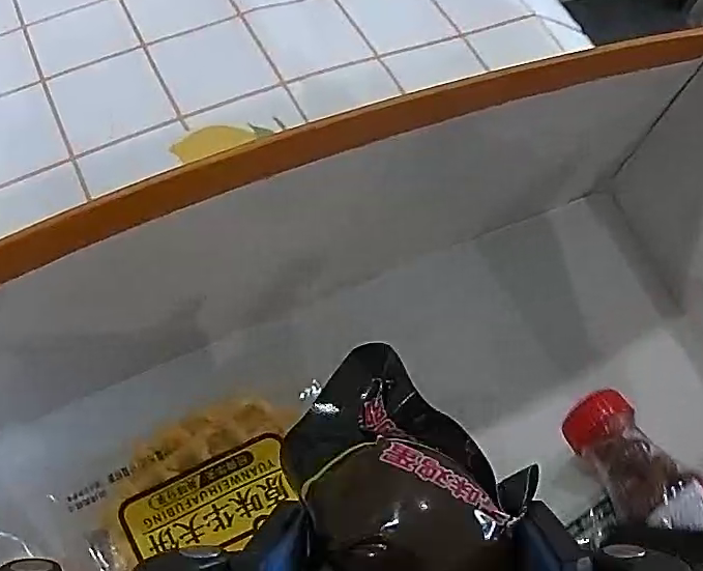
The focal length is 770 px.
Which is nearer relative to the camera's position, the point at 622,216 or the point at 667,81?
the point at 667,81

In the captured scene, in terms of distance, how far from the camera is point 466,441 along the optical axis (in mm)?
143

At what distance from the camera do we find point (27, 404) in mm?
241

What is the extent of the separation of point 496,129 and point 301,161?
0.236 feet

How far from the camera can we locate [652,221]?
0.323 metres

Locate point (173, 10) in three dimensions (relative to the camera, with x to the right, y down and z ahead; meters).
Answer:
(-0.089, -0.135, 0.357)

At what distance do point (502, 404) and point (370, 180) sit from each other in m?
0.113

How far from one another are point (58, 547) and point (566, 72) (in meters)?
0.226

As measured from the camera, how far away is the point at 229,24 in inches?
14.09

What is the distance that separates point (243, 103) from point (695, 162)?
7.66 inches

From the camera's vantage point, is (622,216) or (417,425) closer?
(417,425)

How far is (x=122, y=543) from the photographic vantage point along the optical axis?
0.220 metres

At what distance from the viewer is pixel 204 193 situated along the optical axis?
0.189 metres

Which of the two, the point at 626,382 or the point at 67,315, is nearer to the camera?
the point at 67,315

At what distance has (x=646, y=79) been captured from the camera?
10.04 inches

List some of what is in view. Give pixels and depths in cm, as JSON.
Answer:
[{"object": "yellow waffle packet", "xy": [197, 486], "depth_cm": 23.0}, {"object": "orange-rimmed white box", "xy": [229, 182], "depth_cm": 19.1}, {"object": "dark brown snack packet", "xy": [409, 524], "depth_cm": 12.5}]

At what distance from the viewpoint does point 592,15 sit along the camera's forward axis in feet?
3.220

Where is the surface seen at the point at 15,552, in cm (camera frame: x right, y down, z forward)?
(-11.6, 8.8, 23.4)
